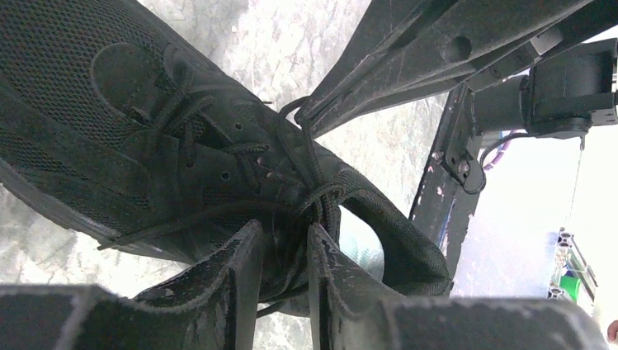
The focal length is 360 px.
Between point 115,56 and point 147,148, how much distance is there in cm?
3.5

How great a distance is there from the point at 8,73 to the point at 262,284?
125 millimetres

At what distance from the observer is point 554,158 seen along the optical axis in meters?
0.711

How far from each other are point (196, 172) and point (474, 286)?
45.0cm

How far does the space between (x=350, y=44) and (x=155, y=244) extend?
0.123 metres

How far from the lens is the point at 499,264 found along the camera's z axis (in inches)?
20.99

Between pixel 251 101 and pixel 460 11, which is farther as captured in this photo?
pixel 251 101

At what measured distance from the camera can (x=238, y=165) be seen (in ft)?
0.495

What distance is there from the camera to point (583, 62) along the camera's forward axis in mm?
349

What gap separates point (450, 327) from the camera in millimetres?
32

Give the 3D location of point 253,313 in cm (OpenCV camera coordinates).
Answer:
(-2.0, 5.0, 12.6)

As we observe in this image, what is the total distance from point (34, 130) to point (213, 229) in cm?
7.7

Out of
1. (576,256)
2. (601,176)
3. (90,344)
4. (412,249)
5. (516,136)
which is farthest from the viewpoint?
(601,176)

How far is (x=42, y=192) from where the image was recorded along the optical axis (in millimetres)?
145

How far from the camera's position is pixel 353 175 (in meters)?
0.188

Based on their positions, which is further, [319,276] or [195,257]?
[195,257]

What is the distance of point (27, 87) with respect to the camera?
0.123 meters

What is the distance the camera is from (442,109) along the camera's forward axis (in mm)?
424

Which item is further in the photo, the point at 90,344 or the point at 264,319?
the point at 264,319

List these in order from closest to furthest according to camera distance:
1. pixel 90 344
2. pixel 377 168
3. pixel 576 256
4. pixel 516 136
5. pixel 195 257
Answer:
pixel 90 344
pixel 195 257
pixel 377 168
pixel 516 136
pixel 576 256

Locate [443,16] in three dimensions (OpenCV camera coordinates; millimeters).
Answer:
(42, -50, 113)

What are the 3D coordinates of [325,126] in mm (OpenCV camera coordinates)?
(7, -21, 158)

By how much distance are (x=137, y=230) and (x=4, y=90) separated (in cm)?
7.1
